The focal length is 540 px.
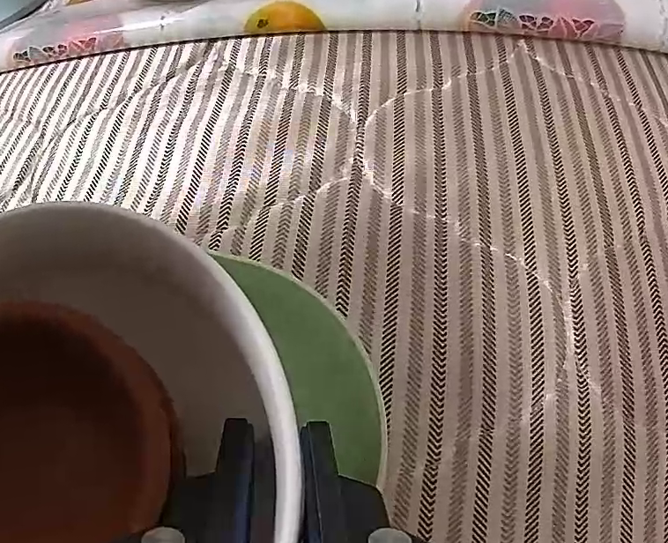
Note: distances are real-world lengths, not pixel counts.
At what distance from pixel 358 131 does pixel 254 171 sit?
4.5cm

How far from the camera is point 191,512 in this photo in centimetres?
8.5

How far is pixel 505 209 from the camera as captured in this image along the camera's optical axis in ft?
0.621

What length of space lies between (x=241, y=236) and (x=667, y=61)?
23.0 centimetres

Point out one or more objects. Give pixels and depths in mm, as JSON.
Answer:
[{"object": "brown bowl", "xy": [27, 440], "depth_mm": 107}, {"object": "green plate", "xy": [318, 352], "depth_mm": 127}]

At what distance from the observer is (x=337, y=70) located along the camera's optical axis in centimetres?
23.2

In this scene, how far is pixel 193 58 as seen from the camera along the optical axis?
0.249 m

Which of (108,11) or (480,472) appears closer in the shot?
(480,472)

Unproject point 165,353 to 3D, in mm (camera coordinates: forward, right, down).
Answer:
(120, -39, 19)

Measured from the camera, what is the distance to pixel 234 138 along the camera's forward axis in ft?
0.710

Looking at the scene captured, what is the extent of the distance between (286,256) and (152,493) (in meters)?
0.107

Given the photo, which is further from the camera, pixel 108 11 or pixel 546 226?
pixel 108 11

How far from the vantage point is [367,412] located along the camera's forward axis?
12.4cm

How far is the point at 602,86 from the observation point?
0.712 feet

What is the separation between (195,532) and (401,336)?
0.339 ft

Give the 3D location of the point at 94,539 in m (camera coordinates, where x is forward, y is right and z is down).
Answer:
(0.094, -0.049, 0.056)

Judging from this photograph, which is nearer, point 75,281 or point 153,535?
point 153,535

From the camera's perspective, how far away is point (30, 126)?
0.796ft
